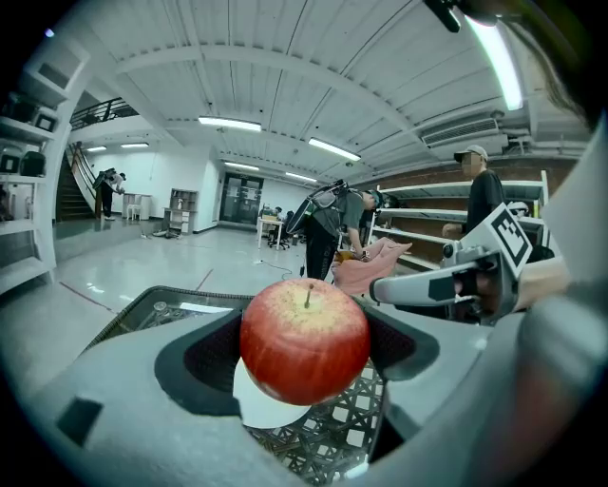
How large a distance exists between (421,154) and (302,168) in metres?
4.097

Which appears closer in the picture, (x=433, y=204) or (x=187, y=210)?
(x=433, y=204)

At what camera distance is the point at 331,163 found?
14.447ft

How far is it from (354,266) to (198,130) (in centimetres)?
500.7

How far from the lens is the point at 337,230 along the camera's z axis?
1433mm

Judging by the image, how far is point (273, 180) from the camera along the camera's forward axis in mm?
5280

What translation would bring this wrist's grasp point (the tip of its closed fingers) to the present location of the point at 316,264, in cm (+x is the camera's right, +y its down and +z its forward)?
(12.2, 21.3, 141.5)

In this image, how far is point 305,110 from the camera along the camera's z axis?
220.3 centimetres

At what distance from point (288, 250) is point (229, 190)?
3.626 metres

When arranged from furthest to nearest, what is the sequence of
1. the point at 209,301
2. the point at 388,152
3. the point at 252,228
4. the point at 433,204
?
the point at 252,228 → the point at 388,152 → the point at 433,204 → the point at 209,301

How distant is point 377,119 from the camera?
201.3cm

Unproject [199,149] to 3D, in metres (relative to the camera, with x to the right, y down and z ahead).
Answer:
(-3.383, -2.925, 3.571)

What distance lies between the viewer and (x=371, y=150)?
313.1cm

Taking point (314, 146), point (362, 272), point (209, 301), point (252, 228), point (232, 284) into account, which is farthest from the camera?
point (252, 228)

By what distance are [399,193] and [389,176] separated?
120.6cm

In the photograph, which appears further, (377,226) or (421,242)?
(377,226)

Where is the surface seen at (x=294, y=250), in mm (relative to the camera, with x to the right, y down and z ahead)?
(-290, 311, 4250)

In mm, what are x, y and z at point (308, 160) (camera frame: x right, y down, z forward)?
(122, -2734, 4531)

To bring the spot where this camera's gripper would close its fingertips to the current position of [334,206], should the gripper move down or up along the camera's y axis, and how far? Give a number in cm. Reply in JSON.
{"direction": "up", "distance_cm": 39.3}

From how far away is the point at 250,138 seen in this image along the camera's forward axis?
3.423m

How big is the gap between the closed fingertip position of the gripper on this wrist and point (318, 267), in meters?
1.444

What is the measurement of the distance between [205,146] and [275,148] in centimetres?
235.7

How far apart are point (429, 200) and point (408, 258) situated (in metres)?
1.437

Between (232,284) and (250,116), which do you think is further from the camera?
(250,116)

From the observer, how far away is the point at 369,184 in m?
4.411

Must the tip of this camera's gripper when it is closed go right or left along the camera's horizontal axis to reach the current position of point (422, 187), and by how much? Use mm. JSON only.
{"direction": "right", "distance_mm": 2183}

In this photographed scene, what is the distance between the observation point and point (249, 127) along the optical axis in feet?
7.480
